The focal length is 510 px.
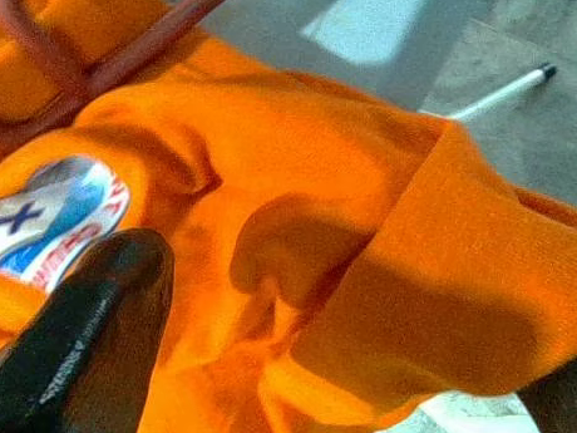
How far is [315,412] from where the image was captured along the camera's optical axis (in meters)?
0.11

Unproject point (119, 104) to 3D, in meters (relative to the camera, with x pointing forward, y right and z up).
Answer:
(0.135, -0.044, 0.029)

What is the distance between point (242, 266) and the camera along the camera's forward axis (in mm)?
112

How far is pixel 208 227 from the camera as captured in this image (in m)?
0.12

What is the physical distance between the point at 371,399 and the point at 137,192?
0.08 m

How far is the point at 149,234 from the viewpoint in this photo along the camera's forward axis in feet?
0.31

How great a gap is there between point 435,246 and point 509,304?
0.01m

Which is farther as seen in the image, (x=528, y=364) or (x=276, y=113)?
(x=276, y=113)

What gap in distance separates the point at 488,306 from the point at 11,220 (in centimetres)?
13.1

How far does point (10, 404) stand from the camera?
2.26 inches

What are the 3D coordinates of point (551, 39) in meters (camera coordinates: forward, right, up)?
(0.897, 0.465, 0.313)

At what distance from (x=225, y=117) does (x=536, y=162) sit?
2.821 feet

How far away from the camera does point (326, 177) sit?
105 millimetres

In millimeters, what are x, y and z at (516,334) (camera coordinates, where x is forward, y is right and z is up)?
(69, 32, -16)

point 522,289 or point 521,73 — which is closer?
point 522,289

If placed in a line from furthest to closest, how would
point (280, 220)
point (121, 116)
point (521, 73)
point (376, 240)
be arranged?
1. point (521, 73)
2. point (121, 116)
3. point (280, 220)
4. point (376, 240)

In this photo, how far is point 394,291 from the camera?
0.08 m

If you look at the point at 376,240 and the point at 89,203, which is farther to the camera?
the point at 89,203

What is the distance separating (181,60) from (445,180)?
0.11 meters

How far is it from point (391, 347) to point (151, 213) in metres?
0.07

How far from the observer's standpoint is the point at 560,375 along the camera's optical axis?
0.227 feet

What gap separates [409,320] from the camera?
80 mm

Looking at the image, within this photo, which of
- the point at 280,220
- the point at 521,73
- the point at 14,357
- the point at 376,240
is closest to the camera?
the point at 14,357
